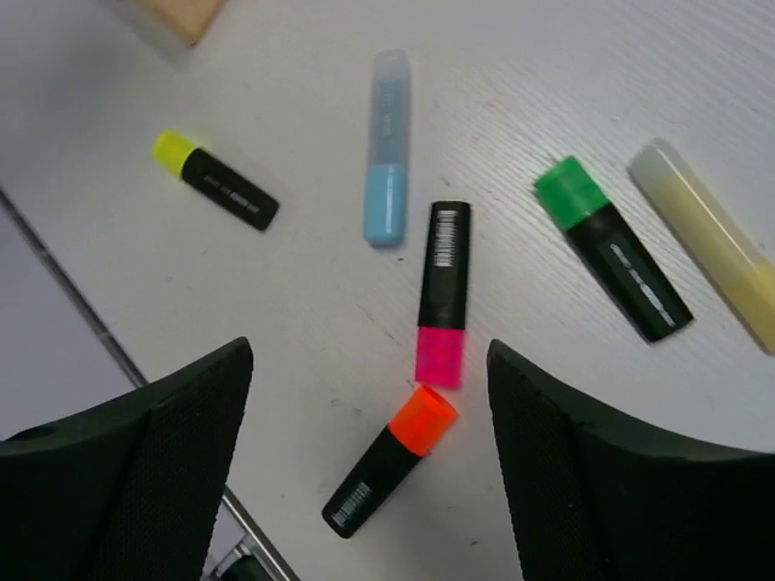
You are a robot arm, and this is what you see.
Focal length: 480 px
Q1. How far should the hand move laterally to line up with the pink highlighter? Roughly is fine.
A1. Seen from the wrist camera, the pink highlighter is offset from the fingertips by 4 cm right.

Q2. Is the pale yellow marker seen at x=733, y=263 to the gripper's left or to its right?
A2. The pale yellow marker seen at x=733, y=263 is positioned to the gripper's right.

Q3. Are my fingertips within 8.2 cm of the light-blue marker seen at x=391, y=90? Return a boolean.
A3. false

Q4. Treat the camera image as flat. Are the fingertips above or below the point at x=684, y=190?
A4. In the camera image, the fingertips are below the point at x=684, y=190.

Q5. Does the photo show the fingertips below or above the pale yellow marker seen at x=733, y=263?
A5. The fingertips appear below the pale yellow marker seen at x=733, y=263 in the photo.

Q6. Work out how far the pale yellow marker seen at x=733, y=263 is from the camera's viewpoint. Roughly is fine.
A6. Measured from the camera, the pale yellow marker seen at x=733, y=263 is 22 cm away.

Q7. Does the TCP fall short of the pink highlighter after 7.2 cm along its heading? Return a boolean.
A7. true

